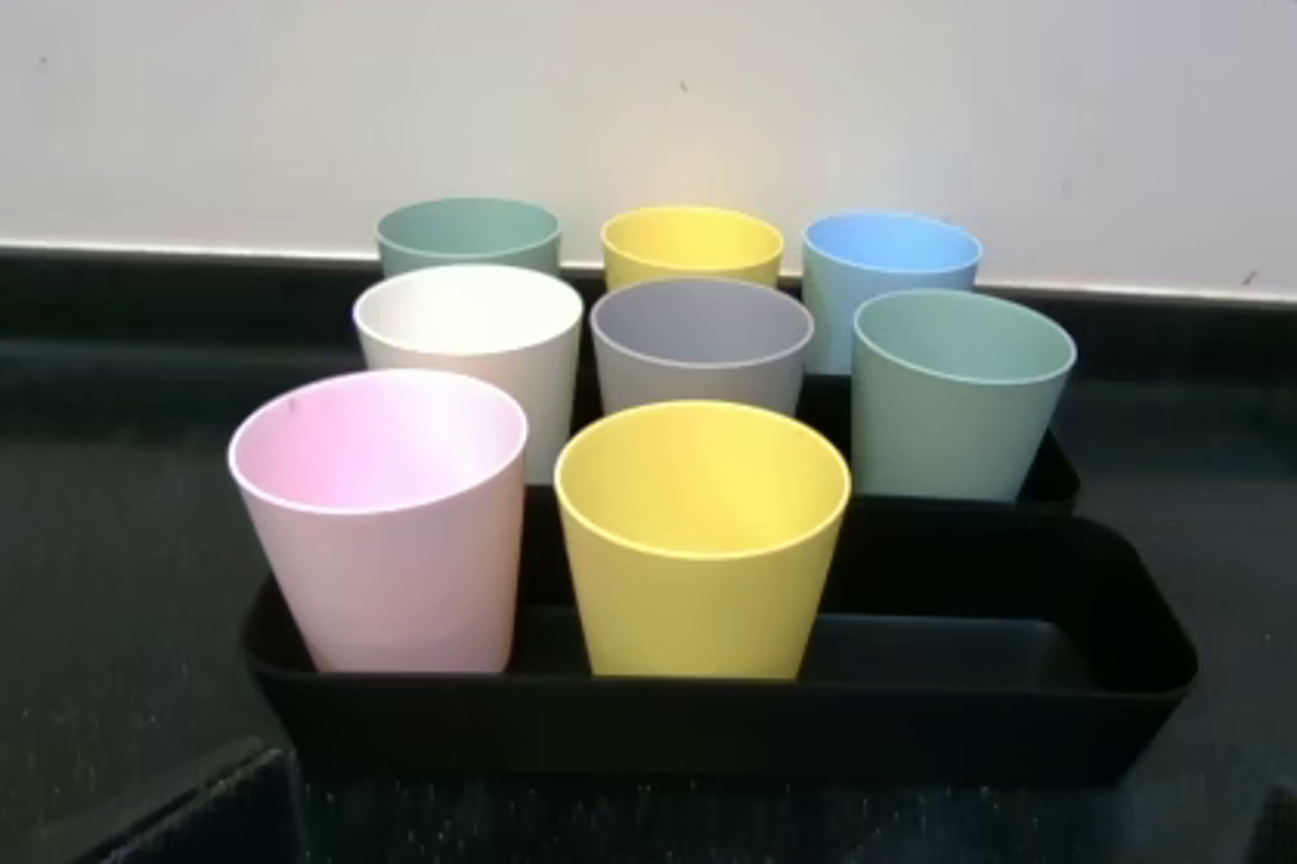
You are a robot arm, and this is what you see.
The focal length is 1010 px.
Prompt: Suppose someone rolled the pink cup at (379, 459) directly at the yellow cup at (701, 484). Would it head toward the left or right of the photo?
(A) right
(B) left
Response: (A) right

Prompt: If a laser dot intended for the pink cup at (379, 459) fell on the yellow cup at (701, 484), would the dot be off to the right or left of where it should be?
(A) left
(B) right
Response: (B) right

